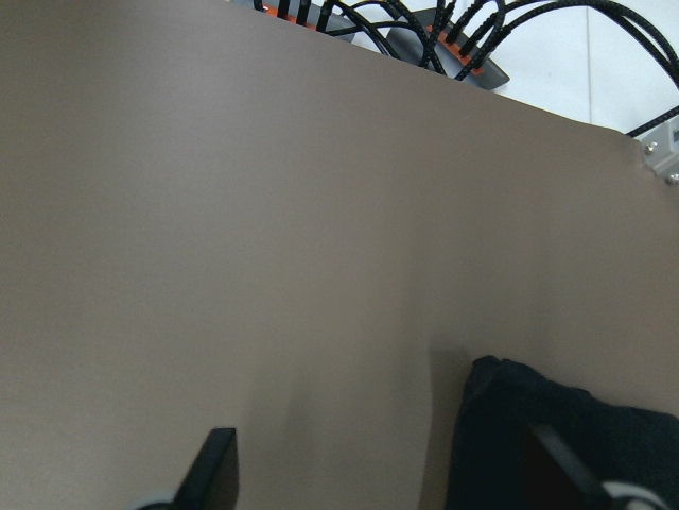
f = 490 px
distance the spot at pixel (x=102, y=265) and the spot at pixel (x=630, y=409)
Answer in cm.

Straight line: 25.2 cm.

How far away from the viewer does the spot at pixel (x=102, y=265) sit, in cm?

The depth is 22.2 cm.

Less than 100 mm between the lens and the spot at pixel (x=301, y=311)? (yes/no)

No

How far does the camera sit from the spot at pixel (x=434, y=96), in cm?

That's 31.1 cm.

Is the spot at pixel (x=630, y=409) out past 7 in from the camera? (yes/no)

Yes

